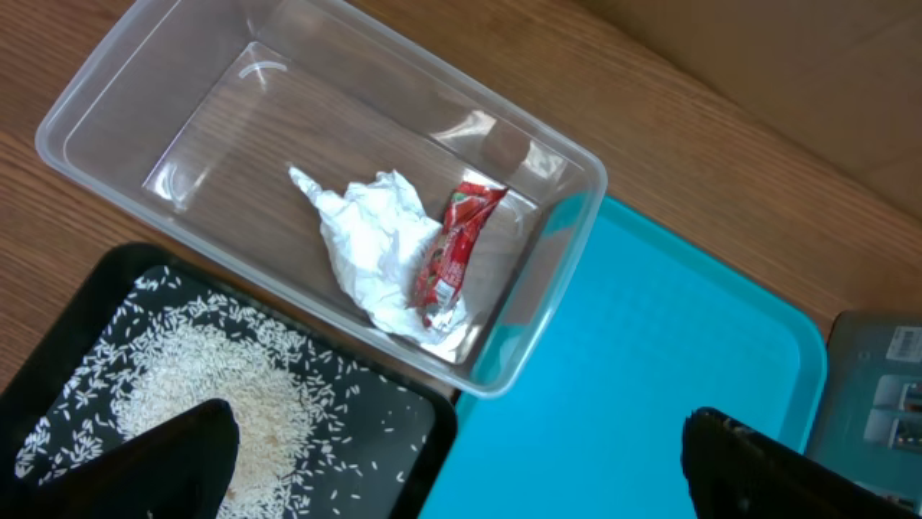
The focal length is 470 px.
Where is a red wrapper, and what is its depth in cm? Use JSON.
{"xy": [476, 199], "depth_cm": 39.1}
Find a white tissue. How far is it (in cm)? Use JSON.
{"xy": [379, 231], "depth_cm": 34.6}
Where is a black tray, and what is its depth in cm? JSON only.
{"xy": [30, 395], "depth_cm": 31.5}
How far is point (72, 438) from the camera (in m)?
0.32
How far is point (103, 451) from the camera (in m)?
0.32
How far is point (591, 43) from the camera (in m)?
0.46
